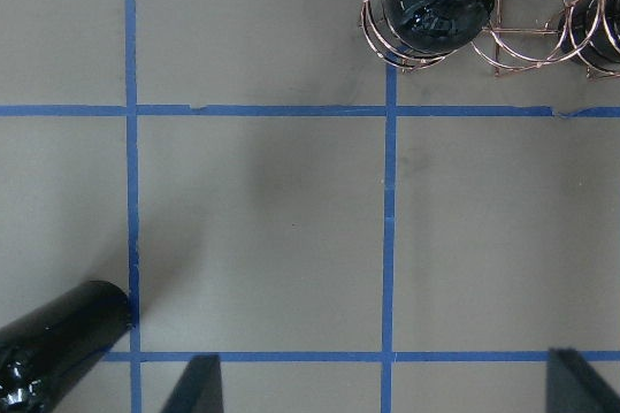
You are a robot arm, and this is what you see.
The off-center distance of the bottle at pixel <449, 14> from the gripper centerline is 2.1 inches right.
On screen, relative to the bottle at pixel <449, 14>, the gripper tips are lower.
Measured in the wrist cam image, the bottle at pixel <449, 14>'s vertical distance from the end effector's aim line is 5.3 inches up.
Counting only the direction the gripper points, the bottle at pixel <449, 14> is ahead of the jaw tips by 6.8 inches.
